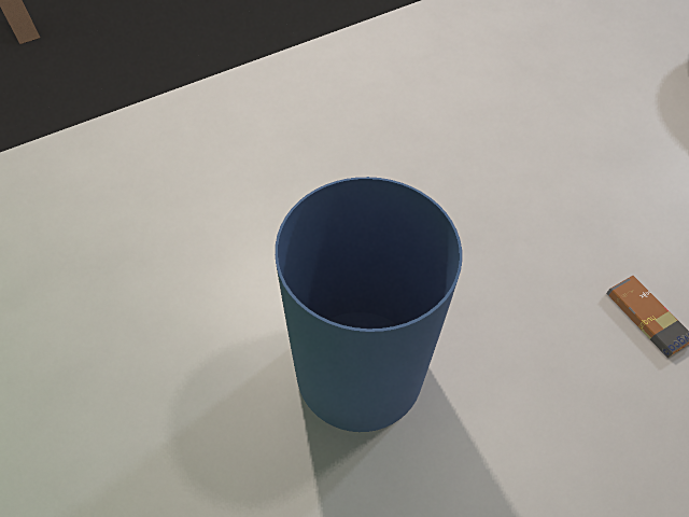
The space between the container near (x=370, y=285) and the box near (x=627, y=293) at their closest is 18.1 cm.
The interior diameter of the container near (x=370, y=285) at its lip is 10.4 cm.
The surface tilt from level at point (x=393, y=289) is 89 degrees.
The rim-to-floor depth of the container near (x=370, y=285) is 17.2 cm.
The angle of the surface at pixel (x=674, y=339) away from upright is 90 degrees.
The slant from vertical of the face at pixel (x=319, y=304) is 1 degree.
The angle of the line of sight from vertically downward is 34 degrees.
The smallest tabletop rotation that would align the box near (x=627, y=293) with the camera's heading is 30 degrees.
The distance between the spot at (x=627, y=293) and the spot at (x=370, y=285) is 23.1 cm.
